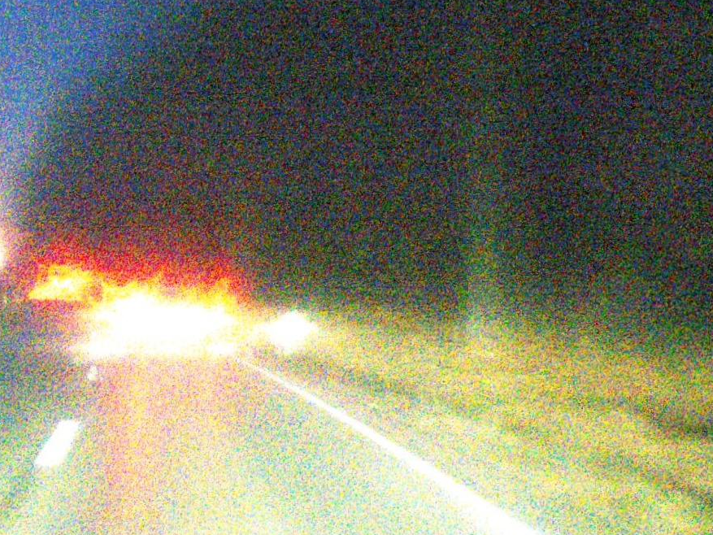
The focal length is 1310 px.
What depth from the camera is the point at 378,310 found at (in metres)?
37.3

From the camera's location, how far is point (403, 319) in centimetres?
3411

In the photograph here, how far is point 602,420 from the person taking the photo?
563 inches

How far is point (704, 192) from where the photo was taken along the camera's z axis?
1766cm

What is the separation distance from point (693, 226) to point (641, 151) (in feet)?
5.49

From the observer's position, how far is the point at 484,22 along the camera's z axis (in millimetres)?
24231

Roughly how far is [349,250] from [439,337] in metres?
14.7

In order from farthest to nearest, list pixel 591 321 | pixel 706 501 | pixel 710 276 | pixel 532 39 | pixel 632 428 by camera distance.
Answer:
pixel 532 39 → pixel 591 321 → pixel 710 276 → pixel 632 428 → pixel 706 501

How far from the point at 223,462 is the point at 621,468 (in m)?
3.53

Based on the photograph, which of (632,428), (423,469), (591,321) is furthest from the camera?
(591,321)

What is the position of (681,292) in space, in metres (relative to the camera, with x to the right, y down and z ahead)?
(4.86, 0.36, 20.43)

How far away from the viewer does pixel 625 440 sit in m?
13.2

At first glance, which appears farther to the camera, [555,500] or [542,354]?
[542,354]

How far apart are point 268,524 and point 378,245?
31.1m

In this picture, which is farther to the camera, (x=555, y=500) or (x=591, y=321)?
(x=591, y=321)

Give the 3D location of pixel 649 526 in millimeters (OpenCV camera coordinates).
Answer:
(1794, 1523, 8314)

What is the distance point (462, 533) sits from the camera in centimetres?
859

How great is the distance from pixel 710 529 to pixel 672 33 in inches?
436

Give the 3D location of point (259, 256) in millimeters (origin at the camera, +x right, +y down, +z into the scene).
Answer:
(-4639, -489, 62711)

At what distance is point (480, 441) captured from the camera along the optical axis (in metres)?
12.9

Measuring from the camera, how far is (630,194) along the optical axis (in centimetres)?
1888

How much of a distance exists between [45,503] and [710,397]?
969cm

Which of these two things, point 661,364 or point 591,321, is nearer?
point 661,364
